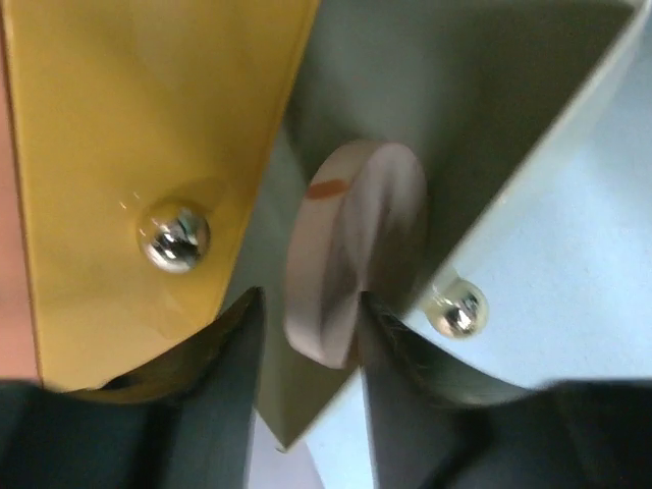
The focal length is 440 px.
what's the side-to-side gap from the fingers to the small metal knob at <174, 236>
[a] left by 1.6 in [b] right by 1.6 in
[a]
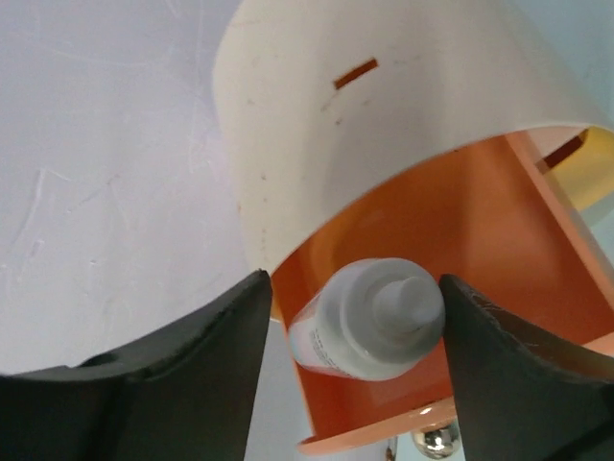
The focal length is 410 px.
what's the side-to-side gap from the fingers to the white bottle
right by 0.2 in
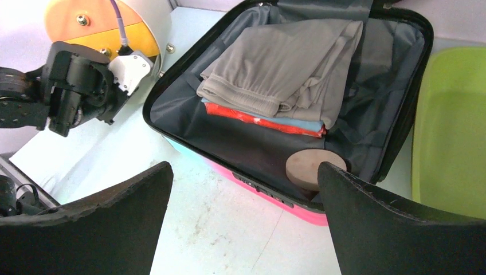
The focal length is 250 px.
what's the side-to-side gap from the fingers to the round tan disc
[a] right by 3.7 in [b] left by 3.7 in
[a]
